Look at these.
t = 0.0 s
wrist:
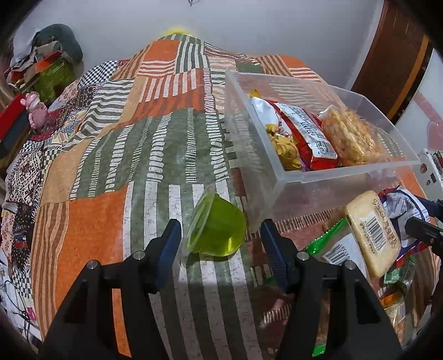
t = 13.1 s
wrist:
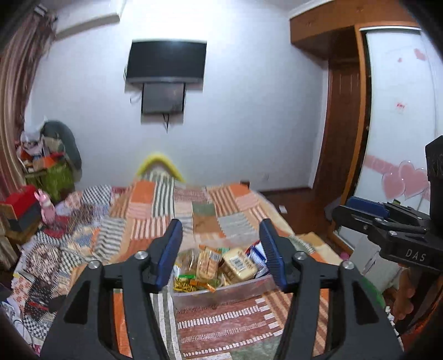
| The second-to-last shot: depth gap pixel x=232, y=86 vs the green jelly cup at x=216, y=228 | 3.6 cm |
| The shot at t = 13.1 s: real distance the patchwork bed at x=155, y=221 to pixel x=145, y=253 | 64.1 cm |
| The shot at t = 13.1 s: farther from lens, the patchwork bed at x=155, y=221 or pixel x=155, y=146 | pixel x=155, y=146 |
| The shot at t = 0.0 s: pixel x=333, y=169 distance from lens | 8.5 cm |
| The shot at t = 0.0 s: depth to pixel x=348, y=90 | 19.0 cm |
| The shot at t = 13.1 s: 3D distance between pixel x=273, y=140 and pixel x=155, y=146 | 131.4 cm |
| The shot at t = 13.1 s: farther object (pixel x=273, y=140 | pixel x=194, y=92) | pixel x=273, y=140 |
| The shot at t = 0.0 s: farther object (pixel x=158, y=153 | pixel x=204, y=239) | pixel x=158, y=153 |
